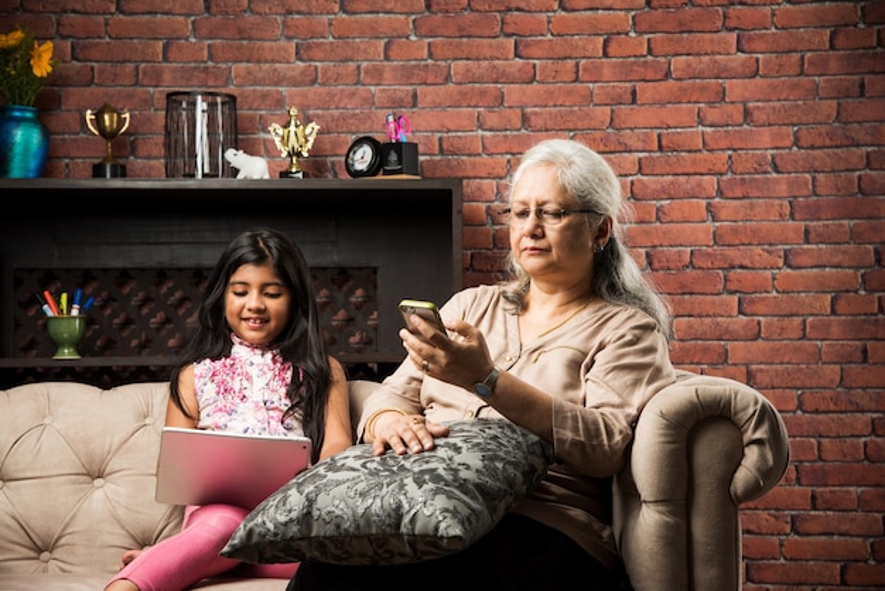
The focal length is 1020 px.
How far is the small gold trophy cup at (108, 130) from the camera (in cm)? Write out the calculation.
Edge pixels: (106, 103), (106, 178)
Physical span across the line of sight ≈ 23.1 cm
Span in pixels = 178 − 103 = 75 px
Distance from the camera = focal length × physical span ÷ span in pixels = 1020 × 23.1 ÷ 75 = 314.2 cm
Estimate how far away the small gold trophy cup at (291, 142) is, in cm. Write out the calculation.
Edge pixels: (293, 106), (293, 178)
Physical span across the line of sight ≈ 22.0 cm
Span in pixels = 178 − 106 = 72 px
Distance from the camera = focal length × physical span ÷ span in pixels = 1020 × 22.0 ÷ 72 = 311.7 cm
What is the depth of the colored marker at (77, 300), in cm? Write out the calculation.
Edge pixels: (79, 288), (74, 316)
Physical span across the line of sight ≈ 8.6 cm
Span in pixels = √((79 − 74)² + (316 − 288)²) = 28 px
Distance from the camera = focal length × physical span ÷ span in pixels = 1020 × 8.6 ÷ 28 = 313.3 cm
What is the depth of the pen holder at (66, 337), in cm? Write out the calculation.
Edge pixels: (66, 315), (66, 360)
Physical span across the line of sight ≈ 13.3 cm
Span in pixels = 360 − 315 = 45 px
Distance from the camera = focal length × physical span ÷ span in pixels = 1020 × 13.3 ÷ 45 = 301.5 cm
